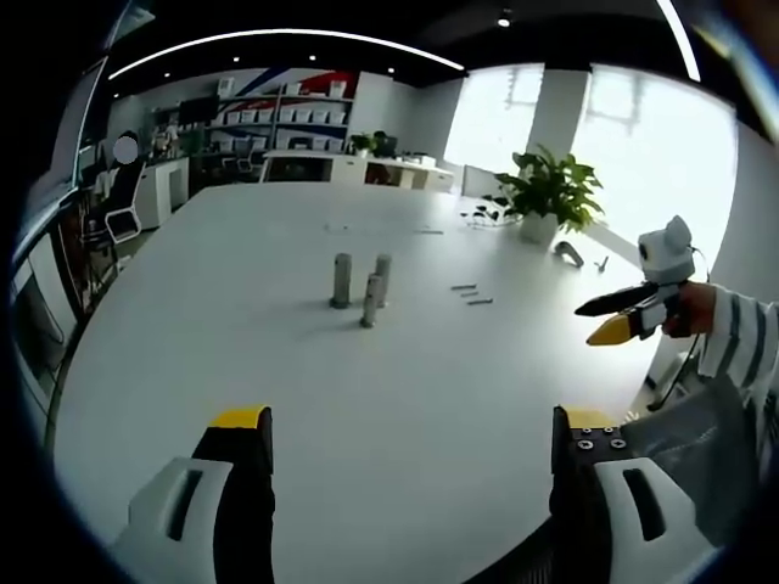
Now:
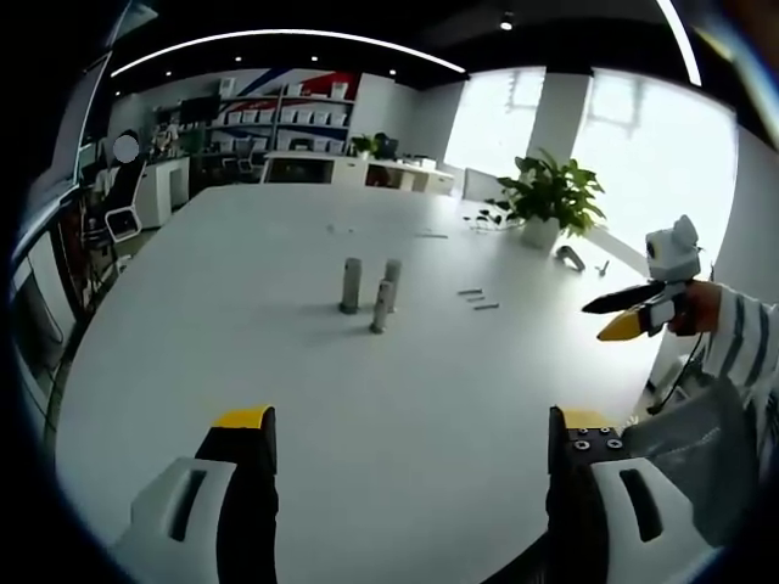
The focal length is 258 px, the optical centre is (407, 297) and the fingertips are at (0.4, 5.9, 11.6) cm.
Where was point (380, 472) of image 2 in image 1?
[370, 468]
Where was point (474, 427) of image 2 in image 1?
[467, 422]
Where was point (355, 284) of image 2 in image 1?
[345, 279]
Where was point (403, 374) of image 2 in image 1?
[394, 368]
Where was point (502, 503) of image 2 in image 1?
[496, 499]
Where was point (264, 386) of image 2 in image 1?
[259, 382]
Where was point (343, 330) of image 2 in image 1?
[336, 325]
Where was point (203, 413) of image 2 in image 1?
[200, 412]
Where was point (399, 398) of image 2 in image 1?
[390, 392]
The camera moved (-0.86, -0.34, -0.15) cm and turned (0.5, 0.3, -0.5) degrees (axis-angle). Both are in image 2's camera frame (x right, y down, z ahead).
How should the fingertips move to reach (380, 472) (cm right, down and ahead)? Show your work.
In image 1: (370, 468)
Lens distortion: too large to triangulate
Estimated depth: about 15.7 cm
Right of the camera: about -2.0 cm
Down from the camera: about 12.9 cm
Offset = (right, down, depth) - fingertips = (-2.0, 12.9, 15.7) - (0.4, 5.9, 11.6) = (-2.4, 7.0, 4.1) cm
Is that point where the fingertips would close? no
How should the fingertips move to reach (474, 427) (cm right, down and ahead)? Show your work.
In image 1: (467, 422)
Lens distortion: too large to triangulate
Estimated depth: about 20.6 cm
Right of the camera: about 6.0 cm
Down from the camera: about 11.8 cm
Offset = (right, down, depth) - fingertips = (6.0, 11.8, 20.6) - (0.4, 5.9, 11.6) = (5.6, 5.9, 9.0) cm
Is that point where the fingertips would close? no
